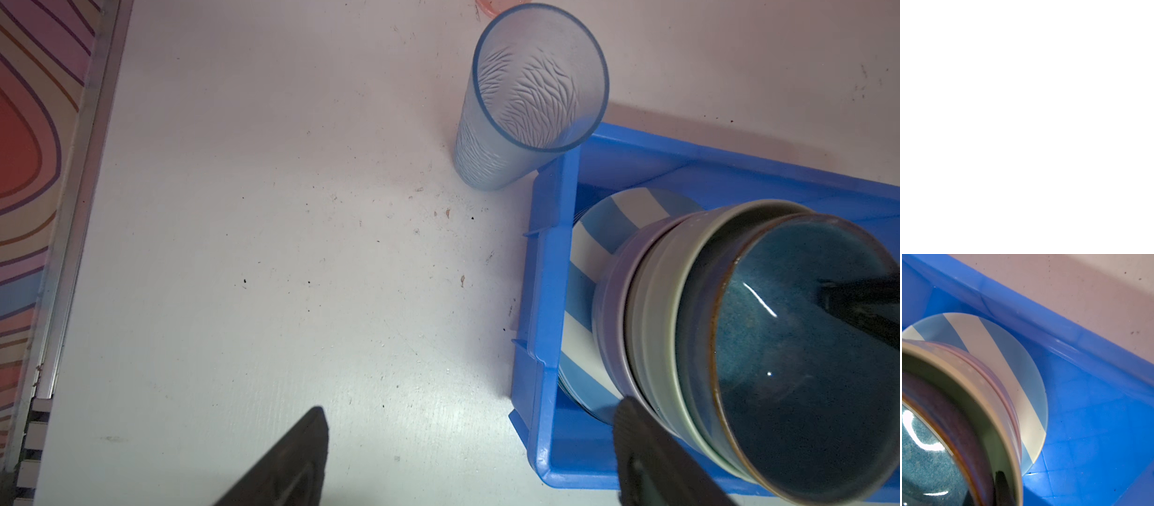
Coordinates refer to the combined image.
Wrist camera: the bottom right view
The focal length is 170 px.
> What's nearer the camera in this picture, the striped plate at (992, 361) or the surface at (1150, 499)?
The striped plate at (992, 361) is closer to the camera.
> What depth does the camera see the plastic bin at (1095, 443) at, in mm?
Estimated at 233 mm.
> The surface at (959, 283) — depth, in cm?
11.6 cm, roughly.
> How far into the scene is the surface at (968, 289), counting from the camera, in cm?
Approximately 12.0 cm.
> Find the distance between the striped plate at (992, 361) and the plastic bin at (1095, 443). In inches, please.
My estimate is 6.4 in.
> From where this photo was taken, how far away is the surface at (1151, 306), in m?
I'd say 0.215 m.
